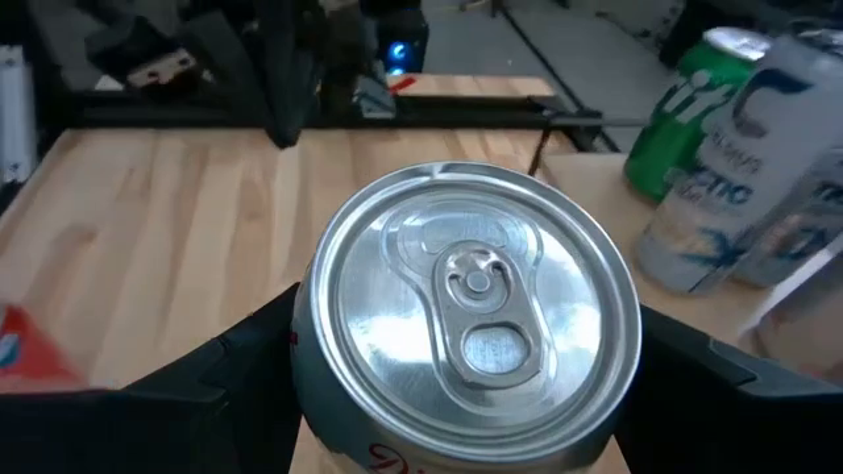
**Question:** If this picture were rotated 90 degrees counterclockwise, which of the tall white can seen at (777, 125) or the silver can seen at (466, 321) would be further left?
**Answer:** The tall white can.

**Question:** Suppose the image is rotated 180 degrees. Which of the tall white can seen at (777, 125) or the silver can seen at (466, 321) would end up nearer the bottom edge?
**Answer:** The tall white can.

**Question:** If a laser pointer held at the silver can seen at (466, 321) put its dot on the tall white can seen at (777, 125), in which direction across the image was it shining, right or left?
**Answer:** Right.

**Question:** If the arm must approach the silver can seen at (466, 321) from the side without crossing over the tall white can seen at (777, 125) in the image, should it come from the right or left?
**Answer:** Left.

